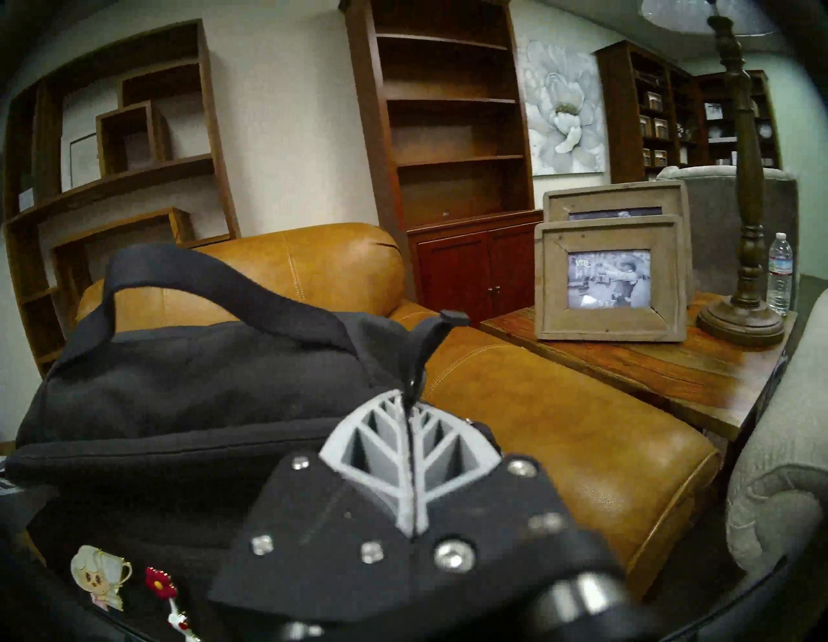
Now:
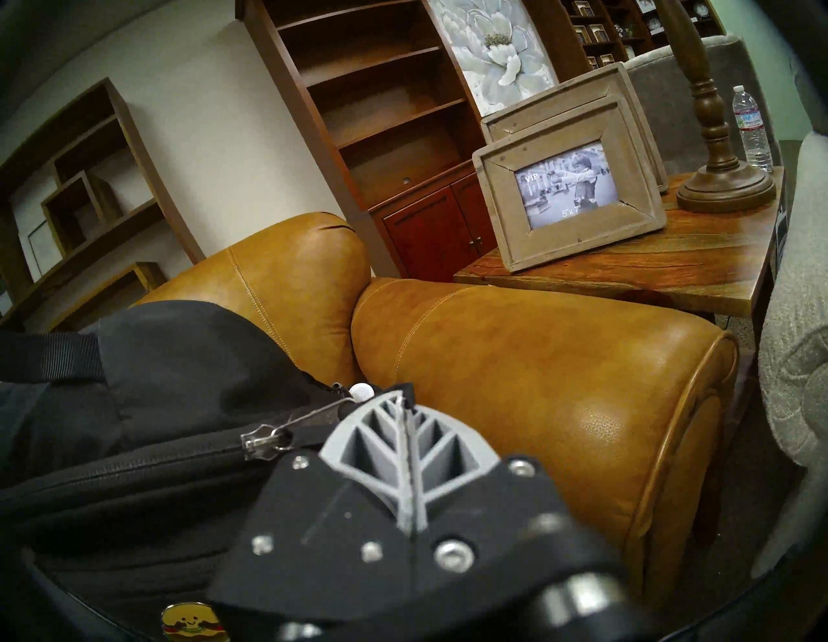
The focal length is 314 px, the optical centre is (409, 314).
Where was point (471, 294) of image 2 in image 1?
[509, 354]
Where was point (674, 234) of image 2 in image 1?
[688, 350]
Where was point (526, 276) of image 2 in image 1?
[552, 348]
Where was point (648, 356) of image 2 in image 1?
[657, 454]
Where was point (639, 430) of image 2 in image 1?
[641, 510]
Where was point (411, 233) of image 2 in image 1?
[439, 264]
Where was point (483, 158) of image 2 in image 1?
[544, 232]
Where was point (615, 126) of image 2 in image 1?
[666, 243]
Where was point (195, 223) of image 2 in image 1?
[239, 189]
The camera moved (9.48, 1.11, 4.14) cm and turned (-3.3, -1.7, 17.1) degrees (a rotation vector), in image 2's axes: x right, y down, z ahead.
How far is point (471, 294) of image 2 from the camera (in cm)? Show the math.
Match in image 1: (509, 354)
Lens distortion: small
Without the rotation = (509, 354) rotated by (3.3, 1.7, -17.1) degrees = (524, 304)
Shift in x = 524 - 471 = 53 px
Pixels from centre = 524 - 409 = 115 px
Depth = (focal length * move right - pixels from centre * move ahead) / shift = (314 * 9.48 - 115 * 4.14) / 53 = (2976.72 - 476.1) / 53 = 2500.62 / 53 = 47.2 cm
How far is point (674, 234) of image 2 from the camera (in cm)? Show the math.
Match in image 1: (688, 350)
Lens distortion: too large to triangulate
Estimated depth: about 45.8 cm
